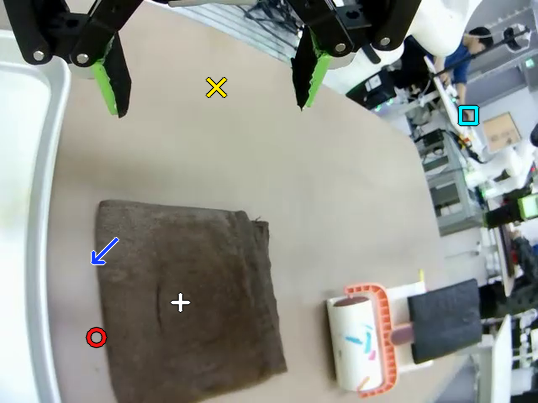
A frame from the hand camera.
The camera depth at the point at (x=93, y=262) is 19.4 centimeters.
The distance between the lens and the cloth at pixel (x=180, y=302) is 22.3 centimeters.
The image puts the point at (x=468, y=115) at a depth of 228.7 centimeters.
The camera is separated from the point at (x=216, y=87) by 33.4 centimeters.
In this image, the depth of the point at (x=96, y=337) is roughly 17.6 centimeters.
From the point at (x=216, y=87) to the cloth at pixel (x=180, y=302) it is 23.4 centimeters.
